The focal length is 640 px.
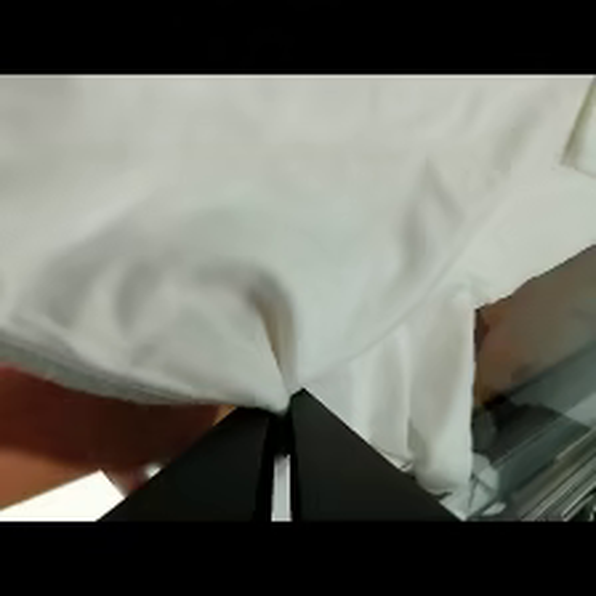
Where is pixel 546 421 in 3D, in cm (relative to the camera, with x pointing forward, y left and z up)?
(51.0, -21.5, -9.1)

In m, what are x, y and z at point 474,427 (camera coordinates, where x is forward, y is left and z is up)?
(0.461, -0.142, -0.086)

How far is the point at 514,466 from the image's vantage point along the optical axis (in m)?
0.49

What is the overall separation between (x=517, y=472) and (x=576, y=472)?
141 millimetres

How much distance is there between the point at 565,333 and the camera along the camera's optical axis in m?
0.51

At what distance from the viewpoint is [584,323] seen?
1.718 ft

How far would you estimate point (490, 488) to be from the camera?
476mm

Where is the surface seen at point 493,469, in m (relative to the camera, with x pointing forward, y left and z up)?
(0.463, -0.156, -0.117)

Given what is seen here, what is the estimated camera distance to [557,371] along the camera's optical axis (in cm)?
52.9

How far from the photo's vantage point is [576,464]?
1.996 ft

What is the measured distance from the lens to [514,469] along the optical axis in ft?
1.62

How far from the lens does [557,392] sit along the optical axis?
527 mm

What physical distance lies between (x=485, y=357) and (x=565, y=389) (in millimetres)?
156

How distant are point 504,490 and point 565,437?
88 millimetres

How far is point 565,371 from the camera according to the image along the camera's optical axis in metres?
0.54
